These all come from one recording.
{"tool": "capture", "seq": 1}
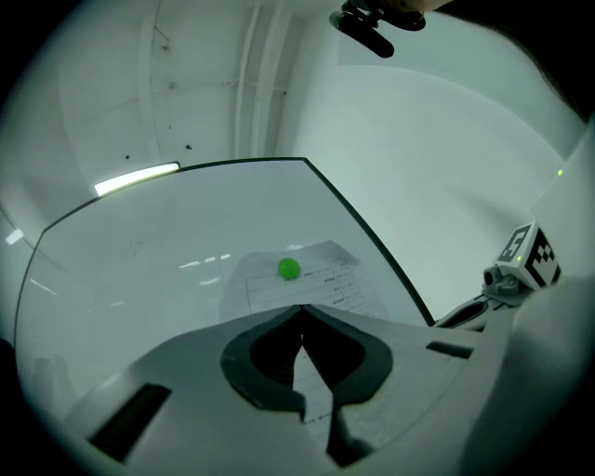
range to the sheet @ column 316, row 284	19.0 cm
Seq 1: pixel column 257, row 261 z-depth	19.8 cm
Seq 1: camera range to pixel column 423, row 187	50.3 cm
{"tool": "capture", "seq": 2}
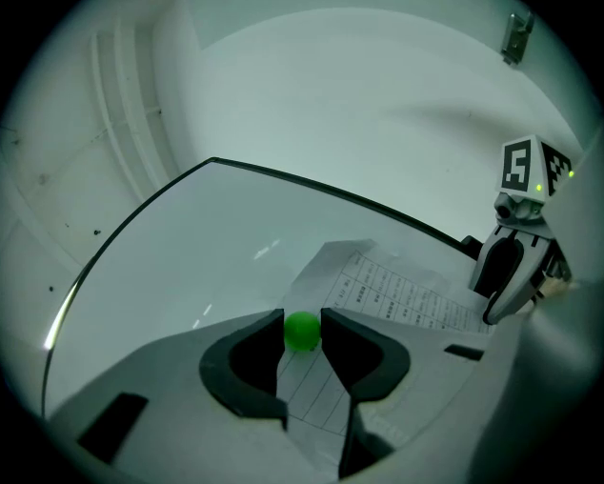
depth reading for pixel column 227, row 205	19.9 cm
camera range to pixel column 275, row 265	14.4 cm
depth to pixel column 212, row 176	25.6 cm
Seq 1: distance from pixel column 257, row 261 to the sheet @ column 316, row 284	9.0 cm
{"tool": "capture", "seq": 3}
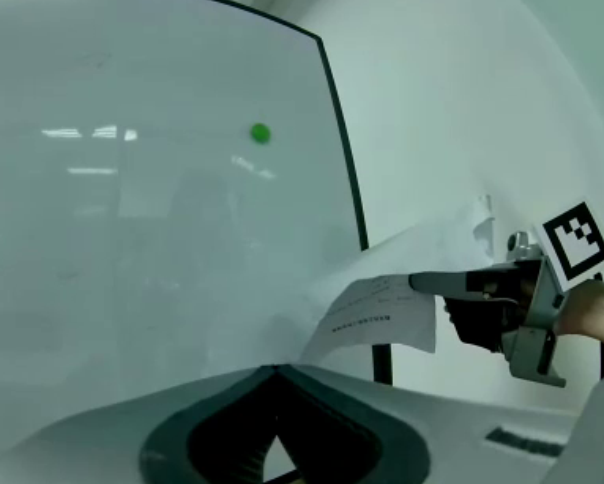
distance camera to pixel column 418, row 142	83.8 cm
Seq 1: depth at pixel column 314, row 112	106.8 cm
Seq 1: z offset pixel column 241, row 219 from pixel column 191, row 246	5.2 cm
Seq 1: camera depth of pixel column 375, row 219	77.2 cm
